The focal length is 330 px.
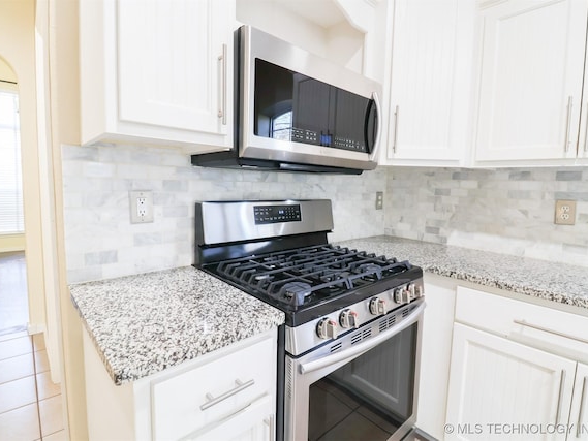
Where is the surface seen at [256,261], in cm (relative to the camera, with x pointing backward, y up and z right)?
(-140, -17, -15)

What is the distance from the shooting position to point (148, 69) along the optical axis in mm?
904

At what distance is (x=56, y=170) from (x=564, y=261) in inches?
84.9

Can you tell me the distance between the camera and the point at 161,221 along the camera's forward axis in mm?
1289

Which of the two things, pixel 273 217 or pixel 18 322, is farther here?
pixel 18 322

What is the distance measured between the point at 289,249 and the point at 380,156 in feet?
2.08

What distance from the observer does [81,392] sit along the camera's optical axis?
1.20 meters

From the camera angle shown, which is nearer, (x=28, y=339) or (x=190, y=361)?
(x=190, y=361)

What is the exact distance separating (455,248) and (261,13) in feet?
5.09

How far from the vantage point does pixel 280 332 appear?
3.09ft

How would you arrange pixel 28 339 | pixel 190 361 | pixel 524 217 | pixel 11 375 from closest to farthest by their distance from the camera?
pixel 190 361 → pixel 524 217 → pixel 11 375 → pixel 28 339

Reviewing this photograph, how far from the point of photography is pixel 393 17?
60.3 inches

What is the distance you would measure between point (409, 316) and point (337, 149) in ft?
2.43

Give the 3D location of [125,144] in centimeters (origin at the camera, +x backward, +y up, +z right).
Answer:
(-118, 27, -59)

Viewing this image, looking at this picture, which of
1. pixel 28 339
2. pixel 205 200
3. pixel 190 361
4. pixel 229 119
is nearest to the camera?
pixel 190 361

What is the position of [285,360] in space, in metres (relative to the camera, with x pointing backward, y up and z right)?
(-0.95, -0.40, -0.02)

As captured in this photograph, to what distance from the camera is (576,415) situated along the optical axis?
110 centimetres

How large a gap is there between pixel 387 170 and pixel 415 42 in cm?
83

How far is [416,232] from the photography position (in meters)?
2.11

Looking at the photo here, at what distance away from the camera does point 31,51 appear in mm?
2361

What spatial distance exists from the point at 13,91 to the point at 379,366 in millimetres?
6840

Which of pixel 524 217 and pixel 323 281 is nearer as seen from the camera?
pixel 323 281

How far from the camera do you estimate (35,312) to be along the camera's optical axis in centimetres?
267
